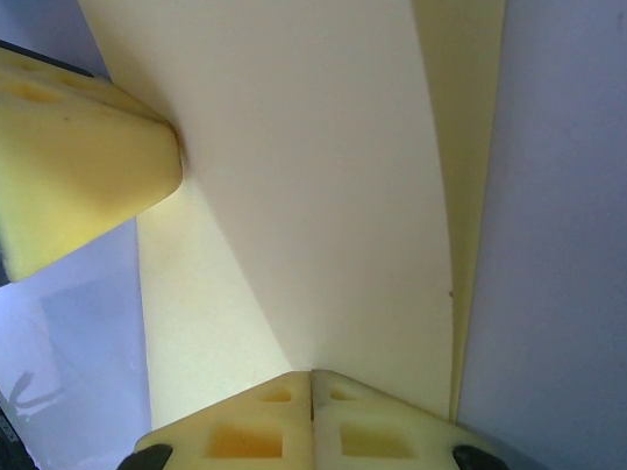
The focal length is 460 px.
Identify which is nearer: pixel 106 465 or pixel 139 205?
pixel 139 205

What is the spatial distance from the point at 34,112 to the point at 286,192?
4.8 centimetres

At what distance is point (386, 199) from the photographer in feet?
0.237

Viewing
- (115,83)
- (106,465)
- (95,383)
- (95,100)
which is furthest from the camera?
(106,465)

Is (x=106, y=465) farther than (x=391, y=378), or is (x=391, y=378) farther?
(x=106, y=465)

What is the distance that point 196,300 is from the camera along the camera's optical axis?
0.396 feet

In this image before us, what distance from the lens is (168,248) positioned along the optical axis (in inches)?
4.88

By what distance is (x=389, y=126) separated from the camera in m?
0.069

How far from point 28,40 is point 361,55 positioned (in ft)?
0.469

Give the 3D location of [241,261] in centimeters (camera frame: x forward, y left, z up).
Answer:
(10.2, 1.6, -0.6)

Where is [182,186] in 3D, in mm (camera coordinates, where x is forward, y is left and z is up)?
(112, 32, 12)

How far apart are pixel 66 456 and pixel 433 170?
0.310 meters

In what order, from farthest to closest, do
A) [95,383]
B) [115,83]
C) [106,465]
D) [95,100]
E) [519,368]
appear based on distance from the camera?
[106,465], [95,383], [115,83], [95,100], [519,368]

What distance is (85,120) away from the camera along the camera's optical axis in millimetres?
87

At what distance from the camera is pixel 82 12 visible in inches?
4.87

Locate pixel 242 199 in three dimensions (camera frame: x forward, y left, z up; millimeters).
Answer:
(96, 15, 7)

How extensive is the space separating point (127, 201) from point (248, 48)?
41 millimetres

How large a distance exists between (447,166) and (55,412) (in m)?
0.295

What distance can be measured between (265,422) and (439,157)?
0.048 meters

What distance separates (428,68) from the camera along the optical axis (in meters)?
0.062

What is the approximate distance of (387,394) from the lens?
8.0 cm

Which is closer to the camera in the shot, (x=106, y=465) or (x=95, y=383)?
(x=95, y=383)

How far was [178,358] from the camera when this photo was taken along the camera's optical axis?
0.137 metres
